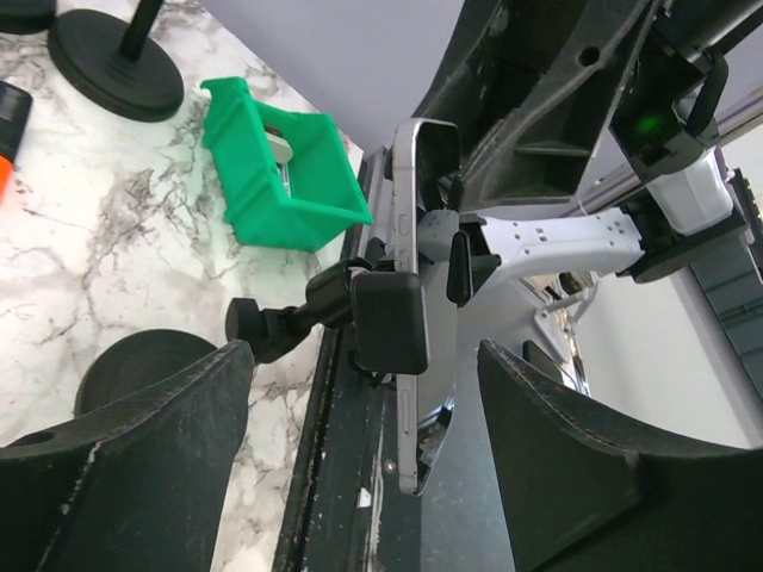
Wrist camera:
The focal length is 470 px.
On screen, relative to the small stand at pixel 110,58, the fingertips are lower.
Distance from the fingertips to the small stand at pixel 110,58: 41.1 centimetres.
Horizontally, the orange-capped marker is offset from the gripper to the left.
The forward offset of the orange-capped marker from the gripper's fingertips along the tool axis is 24.2 centimetres.
